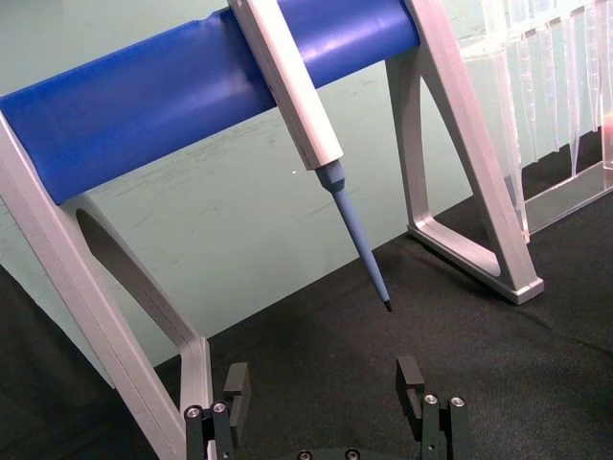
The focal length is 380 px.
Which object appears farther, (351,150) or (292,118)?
(351,150)

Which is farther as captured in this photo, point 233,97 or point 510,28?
point 510,28

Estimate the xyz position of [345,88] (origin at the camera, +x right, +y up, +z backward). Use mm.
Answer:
(67, 243, -675)

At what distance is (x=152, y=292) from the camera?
32.9cm

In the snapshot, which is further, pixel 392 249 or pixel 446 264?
pixel 392 249

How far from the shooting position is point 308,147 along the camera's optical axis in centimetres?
22.4

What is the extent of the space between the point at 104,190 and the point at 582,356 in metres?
0.624

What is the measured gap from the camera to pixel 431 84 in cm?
26.8

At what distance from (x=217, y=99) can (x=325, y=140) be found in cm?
7.5

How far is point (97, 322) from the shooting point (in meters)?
0.227

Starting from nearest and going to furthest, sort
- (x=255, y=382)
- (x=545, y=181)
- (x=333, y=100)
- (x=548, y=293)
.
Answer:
(x=548, y=293) < (x=255, y=382) < (x=545, y=181) < (x=333, y=100)

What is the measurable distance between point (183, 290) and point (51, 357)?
214mm

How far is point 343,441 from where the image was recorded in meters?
0.249

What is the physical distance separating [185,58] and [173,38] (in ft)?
0.046

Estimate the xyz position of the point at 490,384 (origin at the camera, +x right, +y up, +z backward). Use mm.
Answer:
(120, -105, -245)

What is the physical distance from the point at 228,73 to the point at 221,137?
1.332 ft

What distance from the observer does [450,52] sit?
0.257 m

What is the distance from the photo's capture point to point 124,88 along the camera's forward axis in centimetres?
23.0

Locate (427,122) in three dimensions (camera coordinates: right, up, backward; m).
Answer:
(0.240, 0.205, -0.756)

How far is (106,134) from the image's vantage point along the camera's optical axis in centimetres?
23.0

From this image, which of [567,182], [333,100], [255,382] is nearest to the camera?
[255,382]

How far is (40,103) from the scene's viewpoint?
223 millimetres

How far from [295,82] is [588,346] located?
0.250 m
